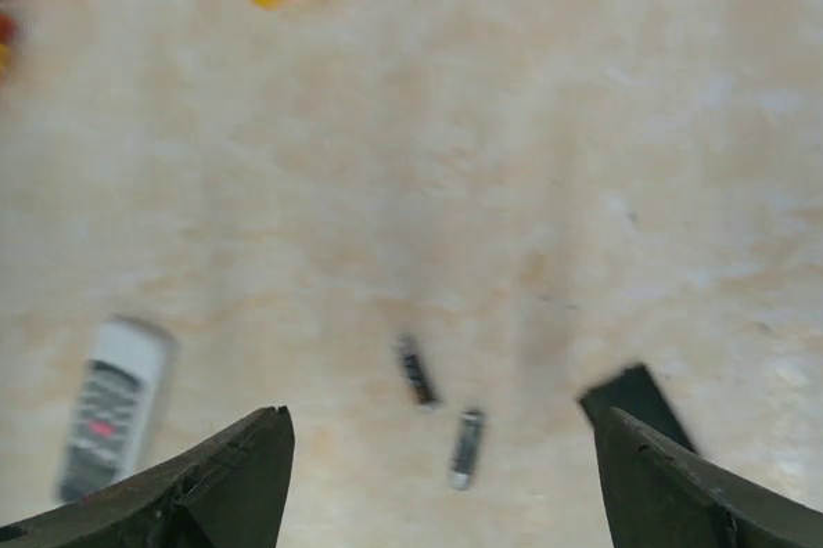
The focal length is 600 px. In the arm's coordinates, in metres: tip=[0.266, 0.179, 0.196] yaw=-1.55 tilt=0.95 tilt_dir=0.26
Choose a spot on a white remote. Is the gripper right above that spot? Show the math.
White remote: at (122, 393)
Where the gripper would land: (546, 389)
Gap right in the image ≈ -0.264 m
Gap up in the image ≈ -0.008 m
Image right, in the arm's axes = (cos(yaw), sin(yaw)) = (cos(-1.55), sin(-1.55)) = (0.021, -1.000)
Image up, in the arm's axes = (-sin(yaw), cos(yaw)) = (1.000, 0.021)
Move = gap right × image right + gap up × image up = -0.264 × (0.021, -1.000) + (-0.008) × (1.000, 0.021) = (-0.014, 0.264) m
Target = tip + move = (0.266, 0.179) + (-0.014, 0.264) = (0.252, 0.443) m
Distance to move = √((-0.014)² + 0.264²) = 0.264 m
Lined up (within 0.02 m)? 0.264 ≥ 0.02, so no
